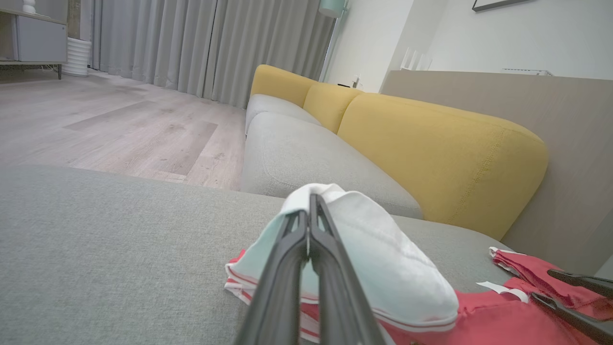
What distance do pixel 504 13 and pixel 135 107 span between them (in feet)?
8.643

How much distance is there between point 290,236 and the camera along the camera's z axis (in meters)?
0.079

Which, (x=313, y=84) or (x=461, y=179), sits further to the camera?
(x=313, y=84)

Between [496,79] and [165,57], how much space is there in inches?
138.61

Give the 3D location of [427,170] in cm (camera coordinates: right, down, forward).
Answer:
(44.0, -4.4, 83.7)

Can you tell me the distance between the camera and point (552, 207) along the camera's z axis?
0.698m

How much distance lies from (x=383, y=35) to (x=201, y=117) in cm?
178.9

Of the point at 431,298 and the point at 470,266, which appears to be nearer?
the point at 431,298

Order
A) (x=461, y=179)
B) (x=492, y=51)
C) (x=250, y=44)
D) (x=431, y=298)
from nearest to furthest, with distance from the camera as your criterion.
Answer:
(x=431, y=298), (x=461, y=179), (x=492, y=51), (x=250, y=44)

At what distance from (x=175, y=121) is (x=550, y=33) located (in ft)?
7.769

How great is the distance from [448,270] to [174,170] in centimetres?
120.1

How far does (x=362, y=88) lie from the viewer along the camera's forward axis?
6.985ft

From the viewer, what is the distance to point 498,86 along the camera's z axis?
0.939 meters

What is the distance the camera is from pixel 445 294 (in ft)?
0.452

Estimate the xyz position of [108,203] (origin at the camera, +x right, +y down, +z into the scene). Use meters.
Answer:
(-0.241, 0.026, 0.279)

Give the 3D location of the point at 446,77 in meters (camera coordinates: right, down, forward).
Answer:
(0.750, -0.562, 1.227)

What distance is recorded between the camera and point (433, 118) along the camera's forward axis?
0.885 meters

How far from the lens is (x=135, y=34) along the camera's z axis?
9.217 feet

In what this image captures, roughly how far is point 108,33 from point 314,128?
3.216m

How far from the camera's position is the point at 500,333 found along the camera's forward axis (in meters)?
0.209

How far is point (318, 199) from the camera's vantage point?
0.099 metres

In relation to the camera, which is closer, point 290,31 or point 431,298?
point 431,298

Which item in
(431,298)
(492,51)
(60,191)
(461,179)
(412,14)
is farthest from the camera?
(412,14)
